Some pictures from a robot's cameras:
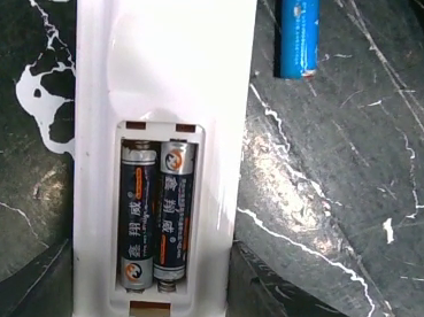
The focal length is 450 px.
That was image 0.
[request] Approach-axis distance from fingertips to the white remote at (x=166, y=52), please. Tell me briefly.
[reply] 2.2 centimetres or so.
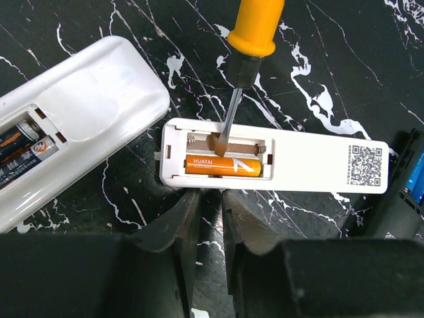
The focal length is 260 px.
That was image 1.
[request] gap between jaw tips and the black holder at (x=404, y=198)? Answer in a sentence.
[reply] The gap is 14.6 centimetres.
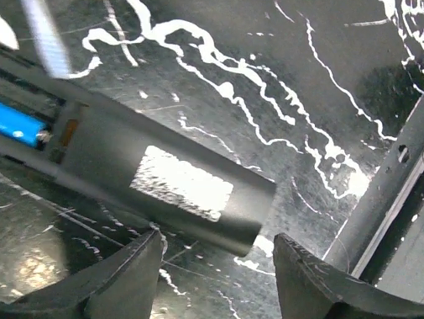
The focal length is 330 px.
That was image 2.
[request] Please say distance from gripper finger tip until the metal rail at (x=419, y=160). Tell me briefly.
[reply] Around 15.6 centimetres to the metal rail at (x=419, y=160).
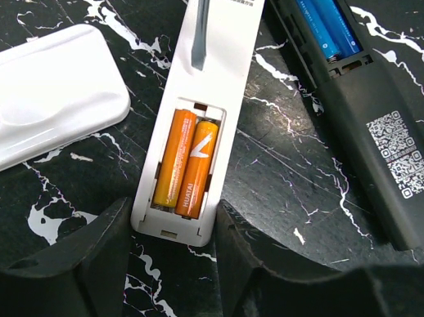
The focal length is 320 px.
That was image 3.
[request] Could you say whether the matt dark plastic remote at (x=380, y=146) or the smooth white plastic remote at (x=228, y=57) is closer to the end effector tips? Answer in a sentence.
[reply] The answer is the smooth white plastic remote.
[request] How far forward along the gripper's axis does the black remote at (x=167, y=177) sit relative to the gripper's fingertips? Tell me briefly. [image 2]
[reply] About 1.3 centimetres, forward only.
